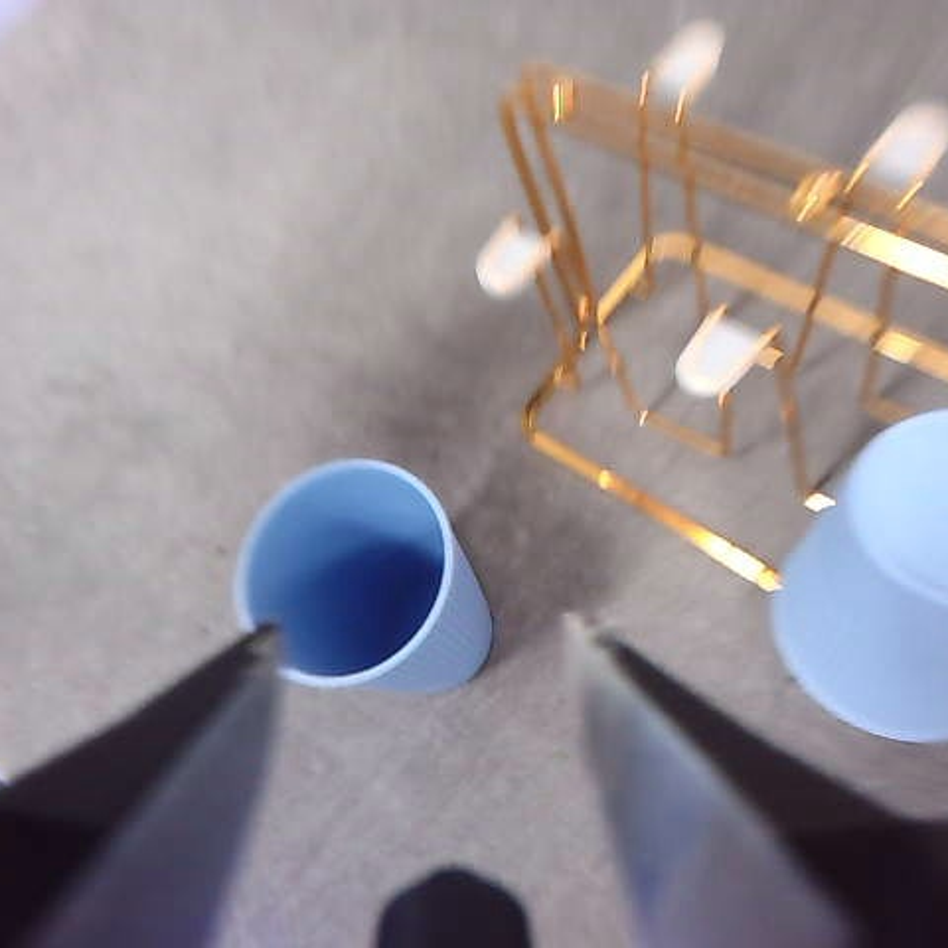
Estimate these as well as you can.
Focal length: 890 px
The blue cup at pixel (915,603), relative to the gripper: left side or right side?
right

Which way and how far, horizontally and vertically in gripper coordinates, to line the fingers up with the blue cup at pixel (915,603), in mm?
121 right, 42 down

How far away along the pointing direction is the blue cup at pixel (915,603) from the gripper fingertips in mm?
85

